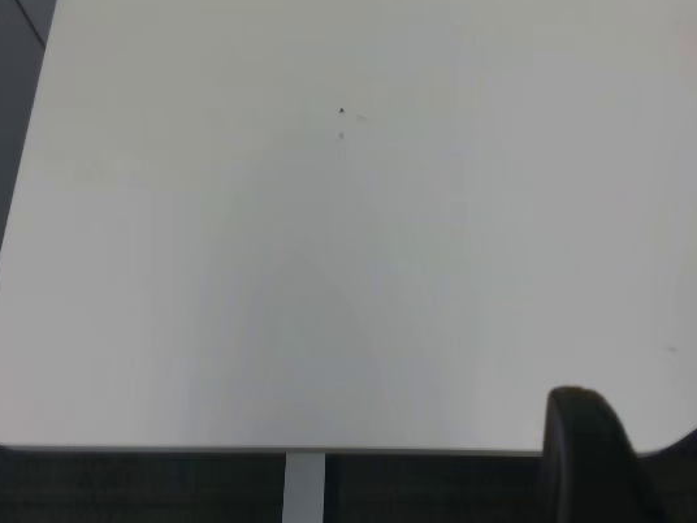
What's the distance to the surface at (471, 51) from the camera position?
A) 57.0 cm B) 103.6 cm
A
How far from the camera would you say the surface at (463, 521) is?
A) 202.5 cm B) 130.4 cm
B
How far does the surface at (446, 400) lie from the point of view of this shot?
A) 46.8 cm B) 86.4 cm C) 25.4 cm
A
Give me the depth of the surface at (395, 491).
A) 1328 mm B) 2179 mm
A
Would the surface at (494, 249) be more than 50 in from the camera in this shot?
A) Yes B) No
B
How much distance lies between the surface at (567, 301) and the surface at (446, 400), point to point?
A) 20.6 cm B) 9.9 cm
B
